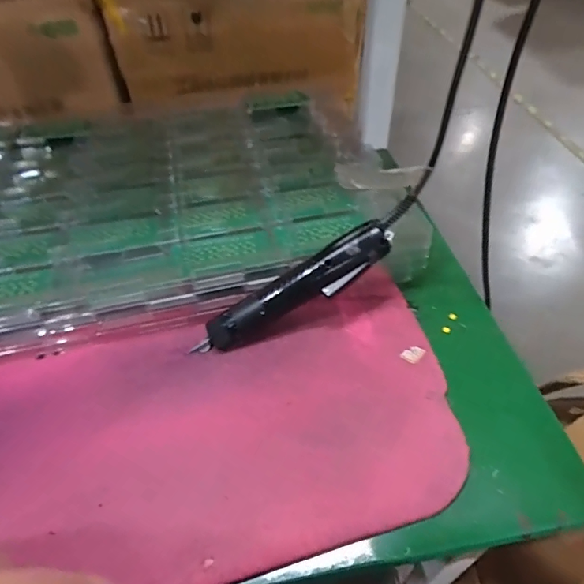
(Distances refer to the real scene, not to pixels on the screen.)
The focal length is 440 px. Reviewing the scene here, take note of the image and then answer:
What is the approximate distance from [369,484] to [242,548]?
0.354 feet

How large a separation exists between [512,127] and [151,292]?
7.672 feet

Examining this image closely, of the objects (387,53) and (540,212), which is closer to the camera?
(387,53)

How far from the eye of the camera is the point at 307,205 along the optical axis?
53.8 cm

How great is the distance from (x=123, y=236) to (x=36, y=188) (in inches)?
8.46

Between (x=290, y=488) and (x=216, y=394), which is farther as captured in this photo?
(x=216, y=394)

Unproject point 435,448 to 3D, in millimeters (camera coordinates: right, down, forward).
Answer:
(120, 131, 373)

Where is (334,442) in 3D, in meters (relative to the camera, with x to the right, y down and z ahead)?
(0.036, 0.128, 0.380)

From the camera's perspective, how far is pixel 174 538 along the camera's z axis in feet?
1.094

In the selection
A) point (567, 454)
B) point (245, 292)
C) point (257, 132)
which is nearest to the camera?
point (567, 454)

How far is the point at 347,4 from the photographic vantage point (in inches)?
35.73

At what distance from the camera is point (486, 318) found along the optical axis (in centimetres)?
46.7

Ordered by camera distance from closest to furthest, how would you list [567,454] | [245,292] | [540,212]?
[567,454]
[245,292]
[540,212]

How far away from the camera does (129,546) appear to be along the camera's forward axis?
33.0 cm

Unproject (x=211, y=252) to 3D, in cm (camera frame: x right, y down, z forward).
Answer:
(-8.9, -4.4, 48.7)

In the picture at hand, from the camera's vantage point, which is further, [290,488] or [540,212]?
[540,212]

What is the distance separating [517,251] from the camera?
6.925 ft

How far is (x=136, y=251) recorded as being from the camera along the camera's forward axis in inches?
19.88

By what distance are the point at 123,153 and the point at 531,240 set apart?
192.2 centimetres

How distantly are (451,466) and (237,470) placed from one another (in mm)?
175

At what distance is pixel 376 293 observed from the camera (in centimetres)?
48.6

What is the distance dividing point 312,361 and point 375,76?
418 millimetres

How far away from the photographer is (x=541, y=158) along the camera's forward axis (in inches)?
81.83
